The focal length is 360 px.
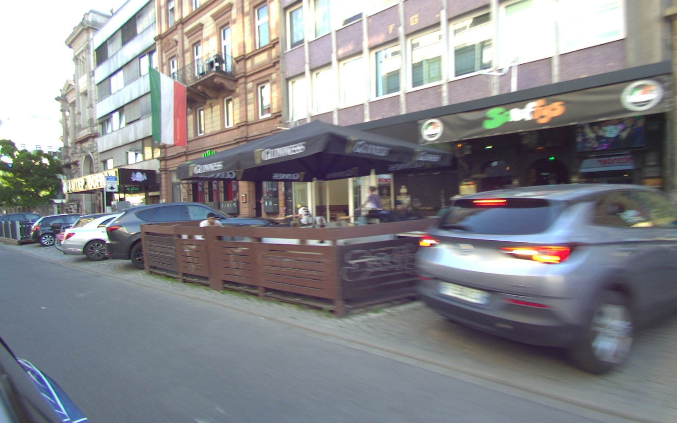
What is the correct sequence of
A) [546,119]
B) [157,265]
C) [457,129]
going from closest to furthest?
[546,119]
[157,265]
[457,129]

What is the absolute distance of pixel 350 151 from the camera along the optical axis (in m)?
5.04

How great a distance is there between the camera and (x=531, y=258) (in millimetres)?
2917

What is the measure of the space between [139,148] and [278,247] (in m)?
25.4

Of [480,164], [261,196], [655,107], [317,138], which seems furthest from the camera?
[261,196]

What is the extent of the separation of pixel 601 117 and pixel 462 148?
13.3 feet

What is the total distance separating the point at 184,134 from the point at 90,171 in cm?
2304

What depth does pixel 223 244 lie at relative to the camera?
20.3ft

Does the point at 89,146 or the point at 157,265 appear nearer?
the point at 157,265

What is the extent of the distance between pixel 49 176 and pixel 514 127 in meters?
59.7

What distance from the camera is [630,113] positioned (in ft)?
21.6

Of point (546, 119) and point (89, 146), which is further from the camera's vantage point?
point (89, 146)

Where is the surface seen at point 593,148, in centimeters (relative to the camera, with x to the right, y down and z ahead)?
(602, -145, 852)

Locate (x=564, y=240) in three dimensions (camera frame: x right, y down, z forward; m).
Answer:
(1.80, 0.23, 2.87)

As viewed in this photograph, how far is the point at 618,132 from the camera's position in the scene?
8.22 metres

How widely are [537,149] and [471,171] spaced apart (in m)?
1.84

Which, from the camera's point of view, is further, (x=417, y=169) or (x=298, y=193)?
(x=298, y=193)

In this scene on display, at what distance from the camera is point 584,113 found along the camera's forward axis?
275 inches

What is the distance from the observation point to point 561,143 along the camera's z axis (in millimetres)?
9039

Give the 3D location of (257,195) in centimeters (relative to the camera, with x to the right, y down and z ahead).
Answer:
(-414, -80, 1820)

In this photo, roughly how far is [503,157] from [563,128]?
161cm

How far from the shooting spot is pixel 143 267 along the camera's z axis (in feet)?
30.0

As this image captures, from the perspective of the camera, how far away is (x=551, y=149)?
9.61 m
